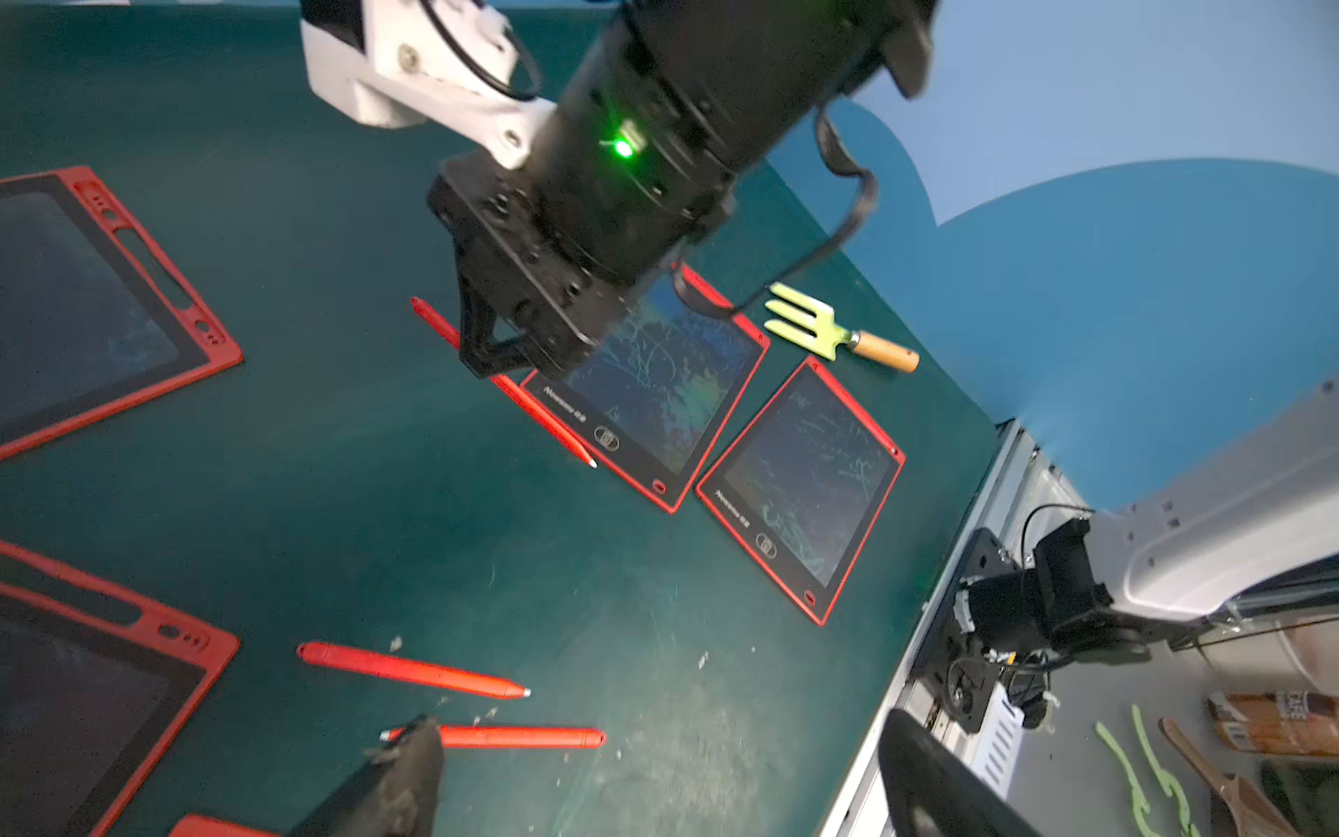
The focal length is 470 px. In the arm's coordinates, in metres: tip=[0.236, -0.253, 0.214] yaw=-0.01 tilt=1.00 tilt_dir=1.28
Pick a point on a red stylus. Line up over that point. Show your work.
Red stylus: at (457, 736)
Where the gripper would land: (515, 717)
Error right in the image: about -0.029 m
Error up in the image: about -0.007 m
Image right, in the arm's axes = (cos(yaw), sin(yaw)) = (cos(-0.01), sin(-0.01)) = (1.000, -0.010)
Image up, in the arm's axes = (-sin(yaw), cos(yaw)) = (0.010, 1.000)
Move = error right * image right + error up * image up = -0.029 * (1.000, -0.010) + (-0.007) * (0.010, 1.000) = (-0.029, -0.007) m
Target = tip + move = (0.236, -0.253) + (-0.029, -0.007) = (0.207, -0.260) m
Length of the move = sqrt((-0.029)^2 + (-0.007)^2) = 0.030 m
Lined up to begin with (within 0.02 m)? 0.030 >= 0.02, so no
